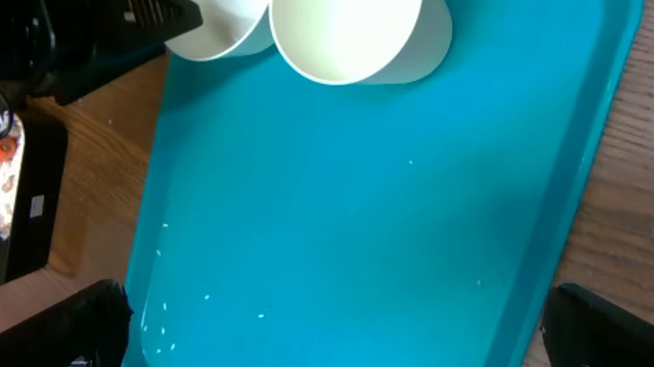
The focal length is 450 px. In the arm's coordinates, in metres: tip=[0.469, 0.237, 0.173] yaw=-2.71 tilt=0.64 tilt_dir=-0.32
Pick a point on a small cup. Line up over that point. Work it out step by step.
Small cup: at (359, 13)
Going straight down, the gripper lands at: (486, 204)
Gap right in the image: about -0.040 m
Gap up in the image: about 0.090 m
Image right, in the arm's axes = (cos(yaw), sin(yaw)) = (cos(-2.71), sin(-2.71)) = (-0.908, -0.418)
Image up, in the arm's axes = (-sin(yaw), cos(yaw)) = (0.418, -0.908)
Move = gap right * image right + gap up * image up = -0.040 * (-0.908, -0.418) + 0.090 * (0.418, -0.908) = (0.074, -0.065) m
New position = tip + move = (0.469, 0.237) + (0.074, -0.065) = (0.543, 0.172) m
Length of the move = sqrt(0.074^2 + (-0.065)^2) = 0.098 m
Lined up before moving (within 0.02 m)? 0.098 >= 0.02, so no
